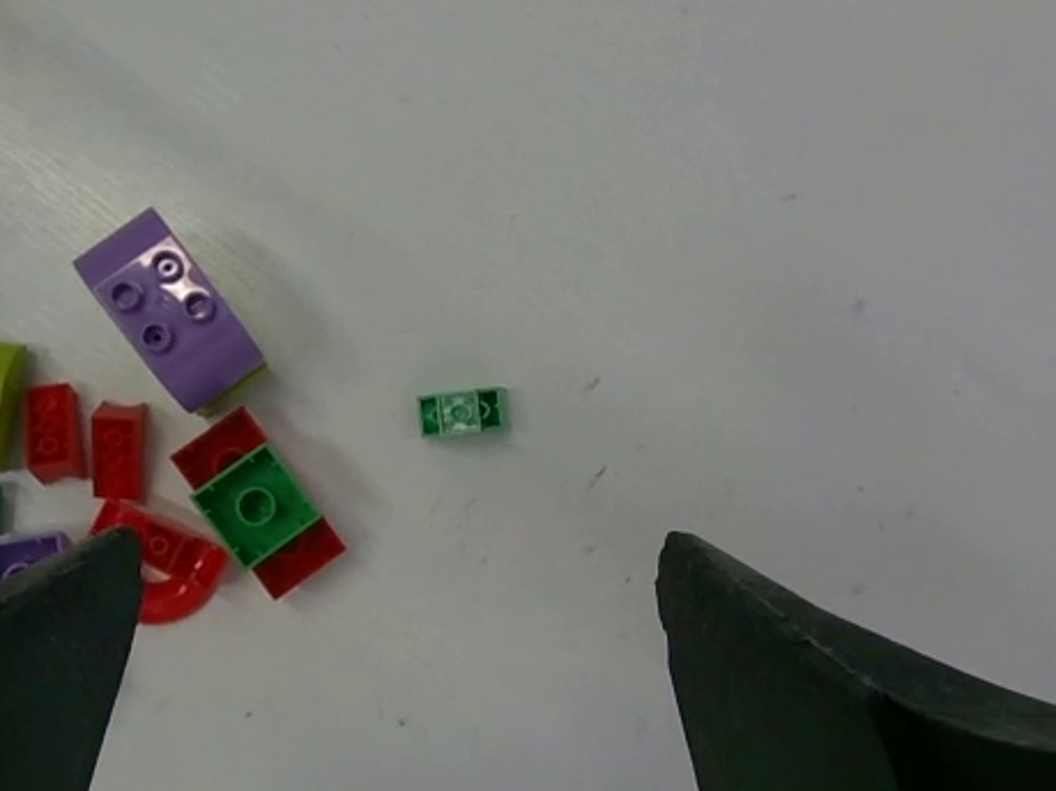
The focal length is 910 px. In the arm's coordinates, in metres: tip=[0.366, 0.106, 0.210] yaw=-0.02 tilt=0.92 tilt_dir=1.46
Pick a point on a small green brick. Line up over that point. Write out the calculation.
Small green brick: pixel (254, 502)
Where the gripper would land: (354, 505)
Gap right in the picture: about -0.036 m
Gap up in the picture: about 0.002 m
Picture right, in the arm's axes = (cos(yaw), sin(yaw)) = (cos(-0.02), sin(-0.02)) = (1.000, -0.020)
Picture up, in the arm's axes = (-sin(yaw), cos(yaw)) = (0.020, 1.000)
Move = gap right * picture right + gap up * picture up = -0.036 * (1.000, -0.020) + 0.002 * (0.020, 1.000) = (-0.036, 0.003) m
Goal = tip + move = (0.366, 0.106) + (-0.036, 0.003) = (0.330, 0.109) m
Distance to move = sqrt((-0.036)^2 + 0.003^2) = 0.036 m
Lined up before moving (within 0.02 m)? 0.036 >= 0.02, so no
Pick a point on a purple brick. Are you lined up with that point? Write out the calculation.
Purple brick: pixel (141, 272)
Where the gripper would land: (354, 505)
Gap right in the picture: about -0.070 m
Gap up in the picture: about 0.075 m
Picture right, in the arm's axes = (cos(yaw), sin(yaw)) = (cos(-0.02), sin(-0.02)) = (1.000, -0.020)
Picture up, in the arm's axes = (-sin(yaw), cos(yaw)) = (0.020, 1.000)
Move = gap right * picture right + gap up * picture up = -0.070 * (1.000, -0.020) + 0.075 * (0.020, 1.000) = (-0.069, 0.076) m
Goal = tip + move = (0.366, 0.106) + (-0.069, 0.076) = (0.297, 0.182) m
Distance to move = sqrt((-0.069)^2 + 0.076^2) = 0.103 m
Lined up (within 0.02 m)? 0.103 >= 0.02, so no
